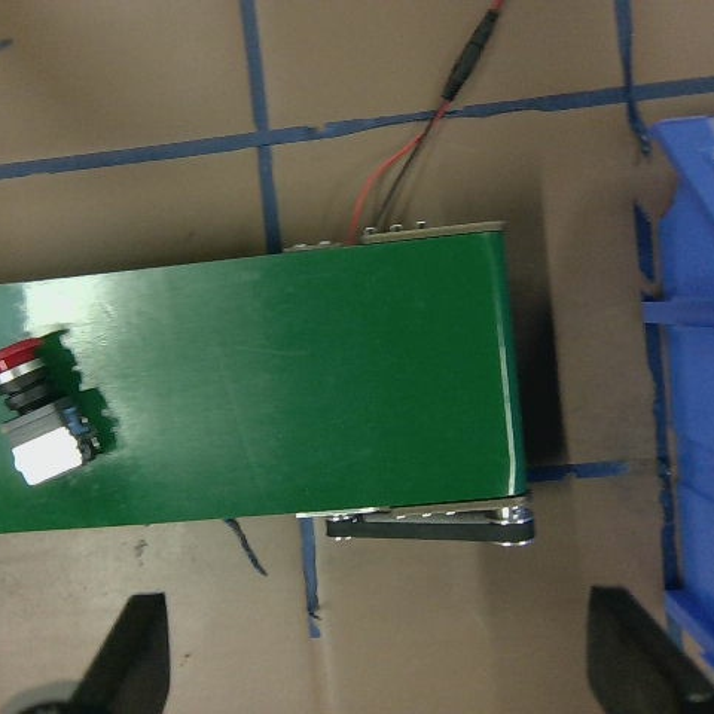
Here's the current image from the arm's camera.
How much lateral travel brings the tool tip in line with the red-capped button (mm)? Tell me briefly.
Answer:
I'd say 187 mm left.
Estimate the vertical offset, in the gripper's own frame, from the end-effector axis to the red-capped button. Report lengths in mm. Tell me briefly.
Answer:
You need 37 mm up.
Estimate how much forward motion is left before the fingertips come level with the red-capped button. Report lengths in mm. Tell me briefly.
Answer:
Around 237 mm forward.
